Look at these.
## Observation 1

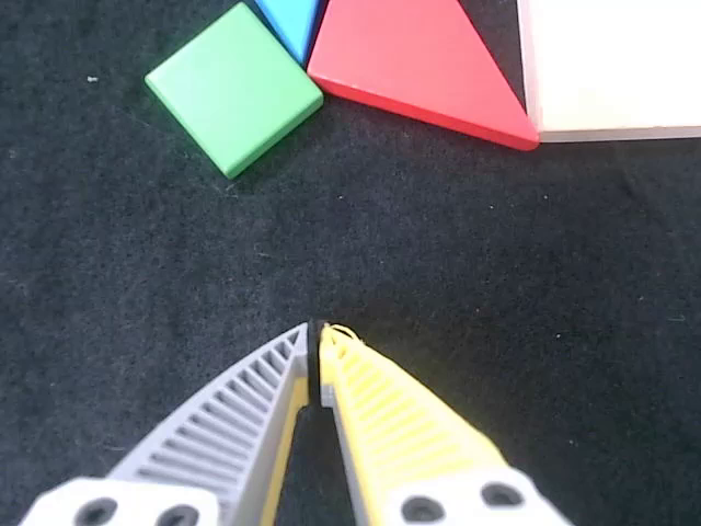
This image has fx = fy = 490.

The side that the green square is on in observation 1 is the left.
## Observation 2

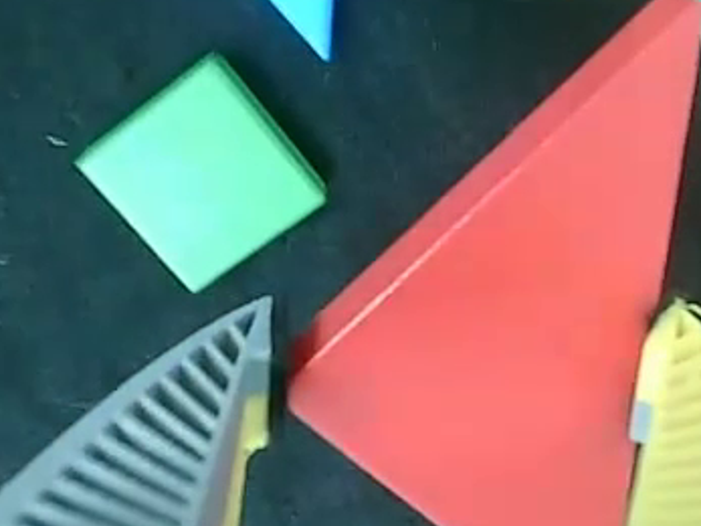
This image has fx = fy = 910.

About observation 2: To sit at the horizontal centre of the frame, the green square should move right.
